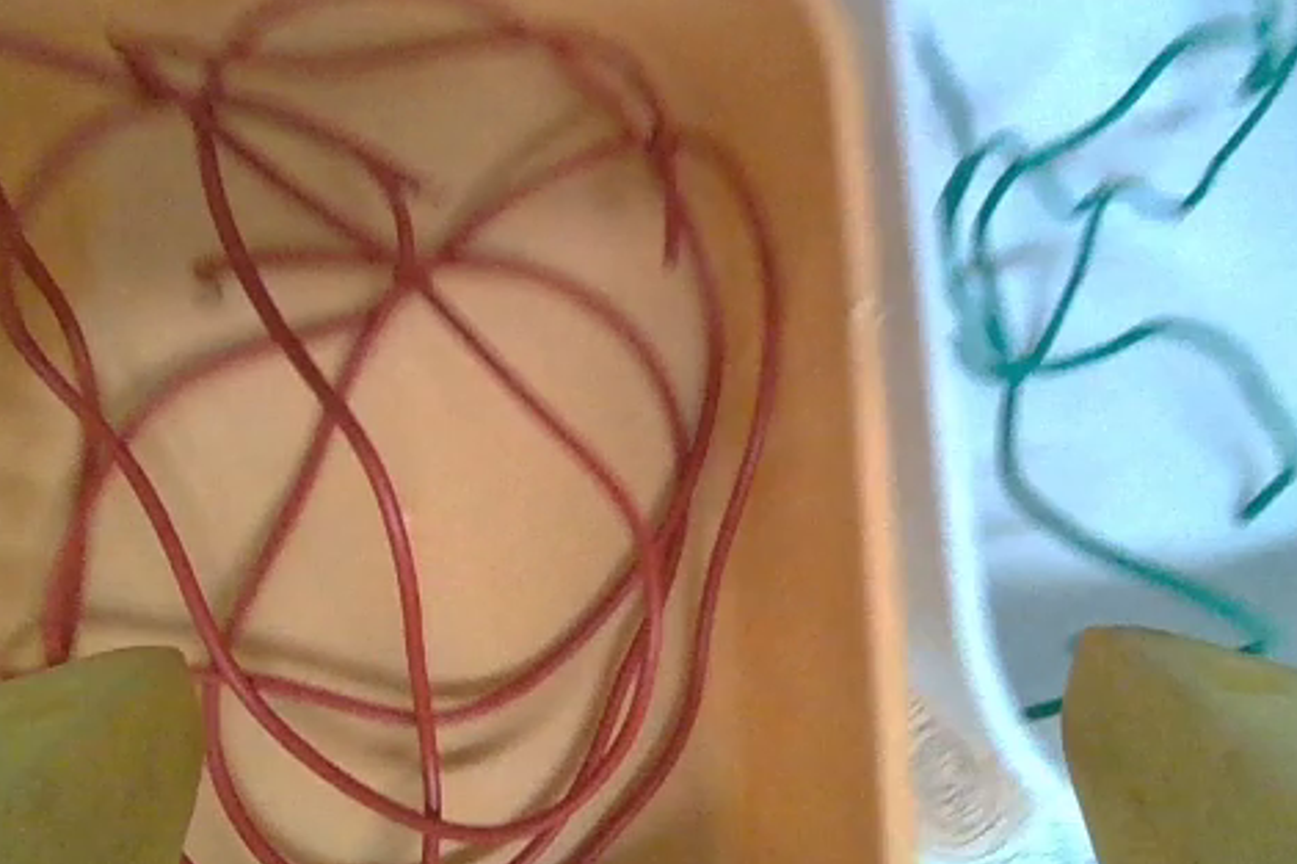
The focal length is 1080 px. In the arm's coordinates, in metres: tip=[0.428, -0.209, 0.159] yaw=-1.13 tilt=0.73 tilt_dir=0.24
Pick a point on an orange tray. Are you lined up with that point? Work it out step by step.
Orange tray: at (818, 465)
Spot straight below the gripper: (508, 634)
Offset right in the picture ≈ 0.052 m
Offset up in the picture ≈ 0.031 m
Picture right, in the arm's axes = (cos(yaw), sin(yaw)) = (cos(-1.13), sin(-1.13)) = (0.427, -0.904)
Picture up, in the arm's axes = (-sin(yaw), cos(yaw)) = (0.904, 0.427)
Move = offset right × picture right + offset up × picture up = 0.052 × (0.427, -0.904) + 0.031 × (0.904, 0.427) = (0.050, -0.034) m
Goal = tip + move = (0.428, -0.209) + (0.050, -0.034) = (0.478, -0.243) m
Length of the move = √(0.050² + (-0.034)²) = 0.060 m
Lined up (within 0.02 m)? 0.060 ≥ 0.02, so no
